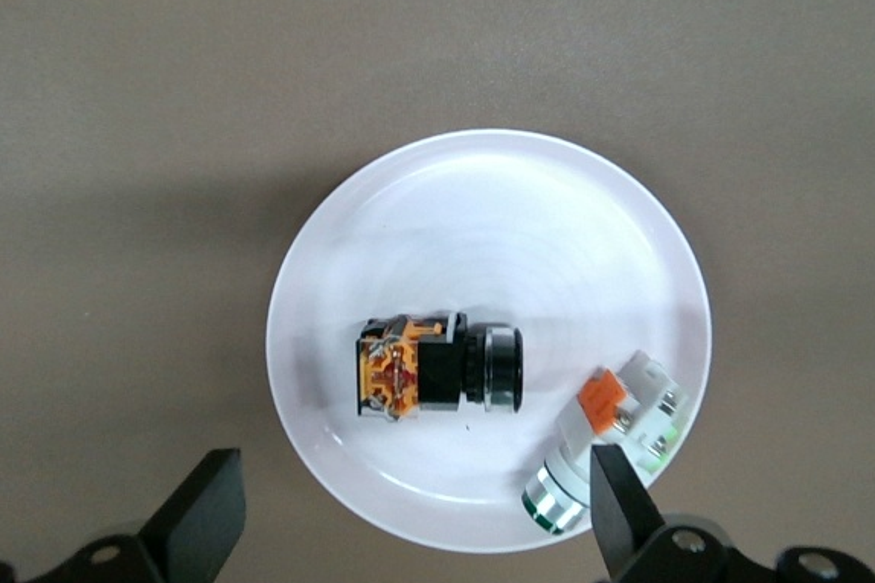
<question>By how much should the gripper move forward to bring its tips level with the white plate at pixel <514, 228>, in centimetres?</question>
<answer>9.3cm</answer>
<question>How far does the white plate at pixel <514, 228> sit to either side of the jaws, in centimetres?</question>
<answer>right: 3.7cm</answer>
